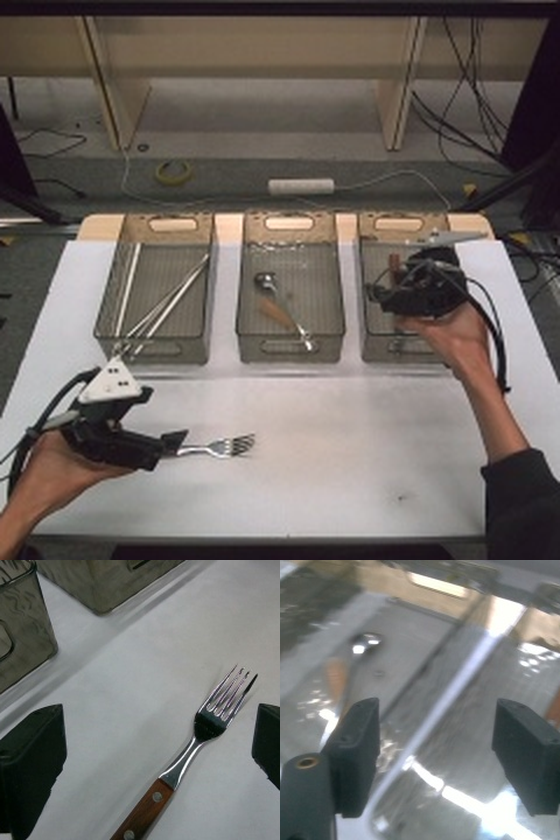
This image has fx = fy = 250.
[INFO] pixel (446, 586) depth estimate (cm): 31
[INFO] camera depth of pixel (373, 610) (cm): 35
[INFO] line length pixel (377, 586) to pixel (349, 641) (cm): 10
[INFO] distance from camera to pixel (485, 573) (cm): 27
